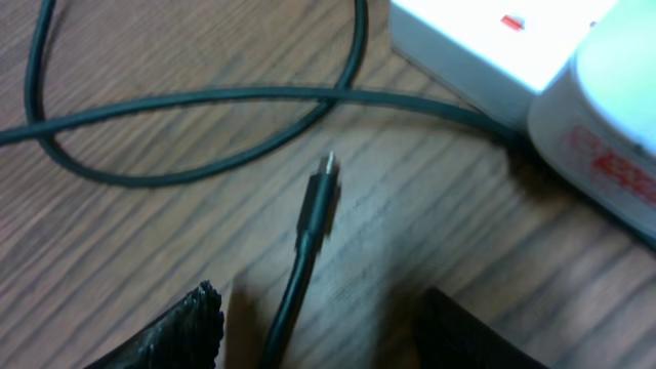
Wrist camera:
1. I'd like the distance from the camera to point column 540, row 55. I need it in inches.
It's roughly 3.3 inches from the lens.
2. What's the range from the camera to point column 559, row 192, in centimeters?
It's about 9.7 centimeters away.
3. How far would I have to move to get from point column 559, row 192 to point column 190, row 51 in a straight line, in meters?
Around 0.143 meters, point to point.
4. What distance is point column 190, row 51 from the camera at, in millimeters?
Approximately 137 millimeters.
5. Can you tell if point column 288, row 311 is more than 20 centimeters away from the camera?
Nope.
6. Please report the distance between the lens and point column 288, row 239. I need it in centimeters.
I'd say 11.0 centimeters.
